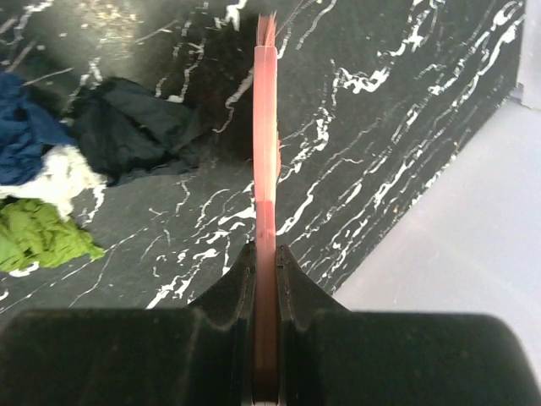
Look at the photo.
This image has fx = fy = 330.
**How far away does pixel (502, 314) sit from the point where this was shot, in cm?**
40.5cm.

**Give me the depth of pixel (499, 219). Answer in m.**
0.445m.

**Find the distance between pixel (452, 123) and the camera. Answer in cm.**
41.9cm.

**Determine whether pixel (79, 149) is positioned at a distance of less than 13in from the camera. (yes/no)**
Yes.

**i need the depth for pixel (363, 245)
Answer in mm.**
461mm.

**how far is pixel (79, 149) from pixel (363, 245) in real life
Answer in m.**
0.379m.

